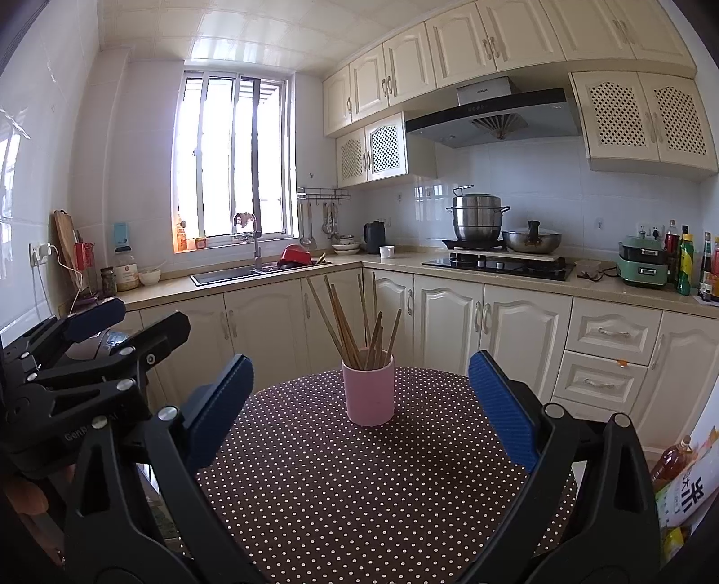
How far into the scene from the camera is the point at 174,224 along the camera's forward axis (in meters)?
1.471

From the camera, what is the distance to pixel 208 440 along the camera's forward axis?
0.071 m

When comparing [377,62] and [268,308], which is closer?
[268,308]

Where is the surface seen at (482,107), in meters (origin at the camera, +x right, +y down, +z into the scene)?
(0.560, -0.782, 1.015)

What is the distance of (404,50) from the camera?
129.9cm

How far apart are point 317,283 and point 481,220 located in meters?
0.949

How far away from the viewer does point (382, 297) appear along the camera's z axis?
5.414 feet

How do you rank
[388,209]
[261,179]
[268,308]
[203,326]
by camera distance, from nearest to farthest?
[203,326] → [268,308] → [261,179] → [388,209]

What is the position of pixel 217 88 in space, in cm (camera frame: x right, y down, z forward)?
(-109.0, -143.3, 153.4)

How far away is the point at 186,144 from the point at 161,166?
27.9cm

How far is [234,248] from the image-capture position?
1.733 metres

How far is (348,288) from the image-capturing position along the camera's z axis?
5.512 ft

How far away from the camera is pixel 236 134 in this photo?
5.632 feet

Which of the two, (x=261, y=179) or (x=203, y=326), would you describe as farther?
(x=261, y=179)

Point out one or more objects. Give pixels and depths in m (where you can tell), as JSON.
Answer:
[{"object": "brown white-dotted cloth", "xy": [359, 485], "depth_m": 0.282}, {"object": "printed package", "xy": [682, 490]}, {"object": "pink cup", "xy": [368, 389], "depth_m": 0.391}]

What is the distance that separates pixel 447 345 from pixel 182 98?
2.345 metres

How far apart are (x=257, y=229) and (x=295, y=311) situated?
0.683 meters

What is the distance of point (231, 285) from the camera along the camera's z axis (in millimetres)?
1212
